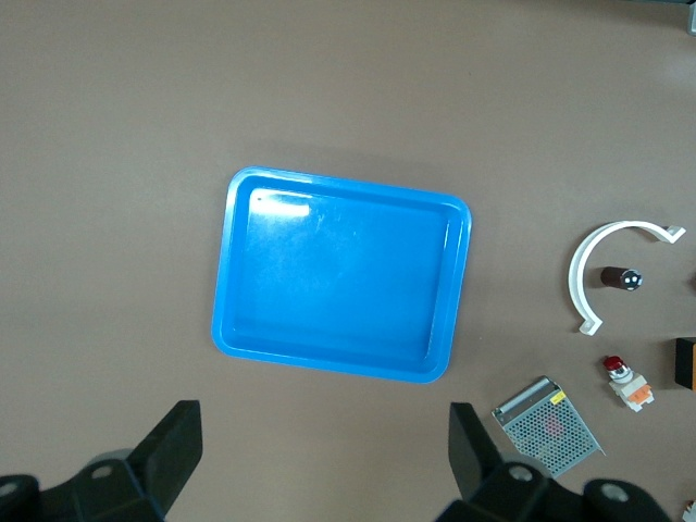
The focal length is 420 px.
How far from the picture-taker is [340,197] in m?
0.596

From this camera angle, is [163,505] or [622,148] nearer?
[163,505]

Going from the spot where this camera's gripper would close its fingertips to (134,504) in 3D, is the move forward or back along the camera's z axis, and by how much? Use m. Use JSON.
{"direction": "back", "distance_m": 0.078}

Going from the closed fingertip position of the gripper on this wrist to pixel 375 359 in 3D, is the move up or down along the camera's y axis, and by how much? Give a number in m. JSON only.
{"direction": "down", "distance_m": 0.073}

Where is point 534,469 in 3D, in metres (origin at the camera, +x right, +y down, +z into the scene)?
(0.045, 0.051, 0.104)

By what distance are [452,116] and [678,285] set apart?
16.36 inches

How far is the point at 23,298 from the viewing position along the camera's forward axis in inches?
23.86

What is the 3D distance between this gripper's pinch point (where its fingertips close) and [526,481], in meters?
0.083

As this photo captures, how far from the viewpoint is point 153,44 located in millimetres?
581

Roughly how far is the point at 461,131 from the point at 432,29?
0.146 metres

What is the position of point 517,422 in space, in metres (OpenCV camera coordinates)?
(0.234, 0.221, 0.592)

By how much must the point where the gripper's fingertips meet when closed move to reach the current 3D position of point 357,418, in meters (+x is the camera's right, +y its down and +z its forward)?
(0.019, 0.165, 0.462)

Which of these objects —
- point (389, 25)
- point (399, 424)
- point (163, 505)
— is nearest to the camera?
point (163, 505)

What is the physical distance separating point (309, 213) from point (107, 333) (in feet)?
1.128

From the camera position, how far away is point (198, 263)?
60.6 cm

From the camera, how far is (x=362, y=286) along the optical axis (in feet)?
1.998

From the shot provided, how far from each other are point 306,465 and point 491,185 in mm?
496

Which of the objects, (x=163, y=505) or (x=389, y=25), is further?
(x=389, y=25)

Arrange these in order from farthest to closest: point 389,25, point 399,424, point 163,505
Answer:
1. point 399,424
2. point 389,25
3. point 163,505

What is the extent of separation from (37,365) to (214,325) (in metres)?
0.280

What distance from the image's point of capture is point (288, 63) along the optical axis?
1.922 feet

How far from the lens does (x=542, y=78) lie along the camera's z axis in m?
0.591

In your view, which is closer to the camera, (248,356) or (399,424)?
(248,356)

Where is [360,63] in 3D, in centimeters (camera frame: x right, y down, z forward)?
(1.3, -28.3, 58.7)

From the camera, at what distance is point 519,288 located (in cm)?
61.4

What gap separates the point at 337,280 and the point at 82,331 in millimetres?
381

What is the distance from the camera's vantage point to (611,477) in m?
0.640
